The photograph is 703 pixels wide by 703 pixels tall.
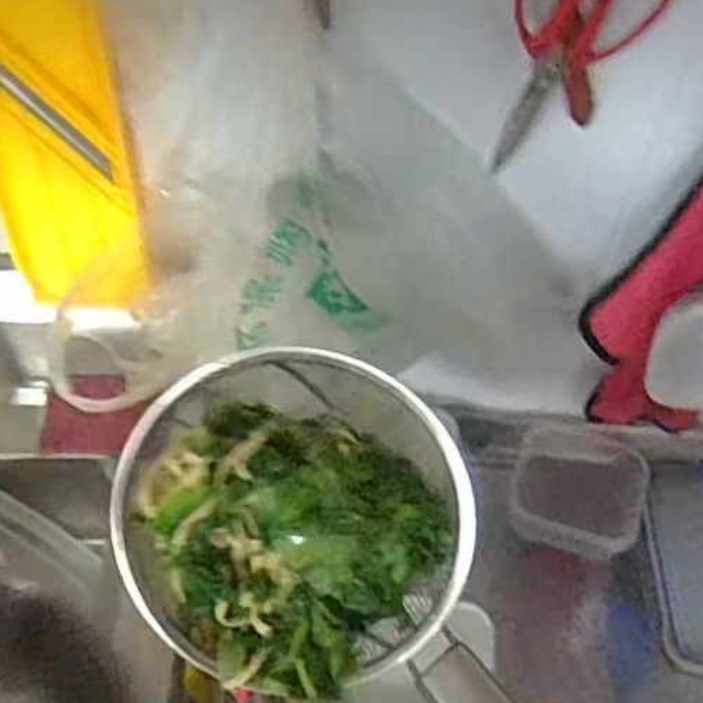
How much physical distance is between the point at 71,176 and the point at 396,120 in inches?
9.53

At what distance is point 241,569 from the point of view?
495 mm

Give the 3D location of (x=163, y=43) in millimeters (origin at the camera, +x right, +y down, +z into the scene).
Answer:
(-126, -206, 594)

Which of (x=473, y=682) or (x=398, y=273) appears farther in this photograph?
(x=398, y=273)

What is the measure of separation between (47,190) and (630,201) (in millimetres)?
450

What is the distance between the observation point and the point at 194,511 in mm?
490

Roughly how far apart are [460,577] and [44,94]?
420mm

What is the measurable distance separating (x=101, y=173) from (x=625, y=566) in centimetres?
63.2

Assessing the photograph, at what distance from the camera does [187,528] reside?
1.603 feet

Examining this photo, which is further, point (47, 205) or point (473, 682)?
point (47, 205)

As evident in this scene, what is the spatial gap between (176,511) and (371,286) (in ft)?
0.843

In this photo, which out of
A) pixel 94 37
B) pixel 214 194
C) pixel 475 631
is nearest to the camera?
pixel 94 37

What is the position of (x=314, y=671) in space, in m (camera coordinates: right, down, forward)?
(-0.022, 0.189, 0.494)

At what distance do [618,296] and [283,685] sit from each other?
440mm

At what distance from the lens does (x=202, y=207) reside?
2.159 ft

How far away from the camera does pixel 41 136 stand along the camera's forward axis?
0.617 metres

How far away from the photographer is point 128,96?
2.046ft

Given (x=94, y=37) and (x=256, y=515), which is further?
(x=94, y=37)

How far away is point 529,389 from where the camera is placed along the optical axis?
0.887 metres

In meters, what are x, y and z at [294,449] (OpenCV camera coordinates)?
(-0.033, 0.058, 0.500)

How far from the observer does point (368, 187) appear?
0.619 m

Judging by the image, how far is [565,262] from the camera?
2.444 feet

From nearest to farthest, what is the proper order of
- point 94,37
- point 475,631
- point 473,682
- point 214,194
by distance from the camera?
point 473,682
point 94,37
point 214,194
point 475,631
